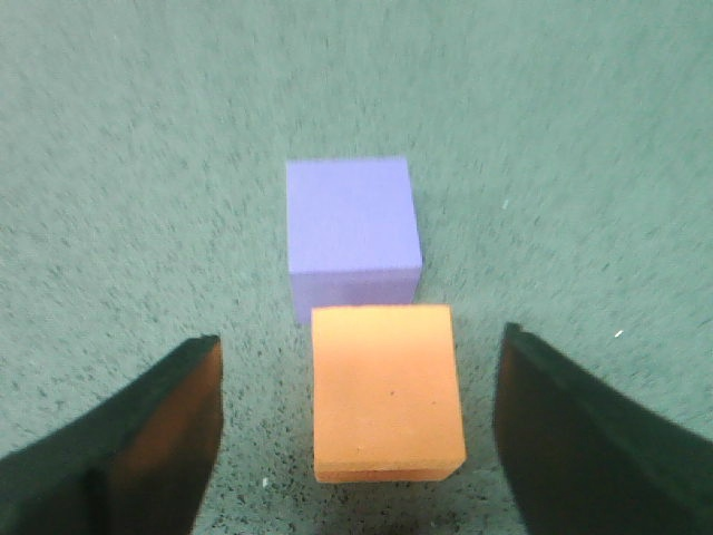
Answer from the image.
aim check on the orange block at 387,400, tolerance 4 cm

no

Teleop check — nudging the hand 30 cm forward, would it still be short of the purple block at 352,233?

no

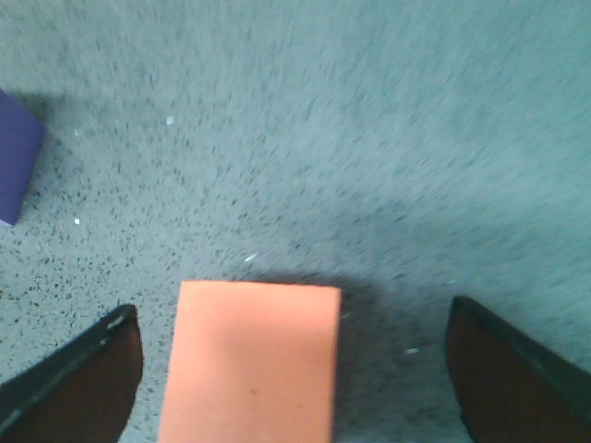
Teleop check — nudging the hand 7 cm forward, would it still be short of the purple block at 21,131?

yes

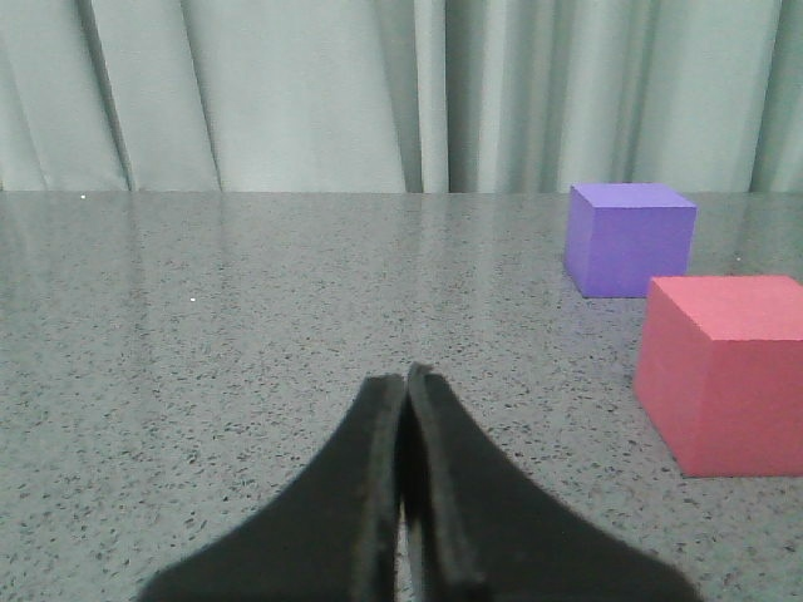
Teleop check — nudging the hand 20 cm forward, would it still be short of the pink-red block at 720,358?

no

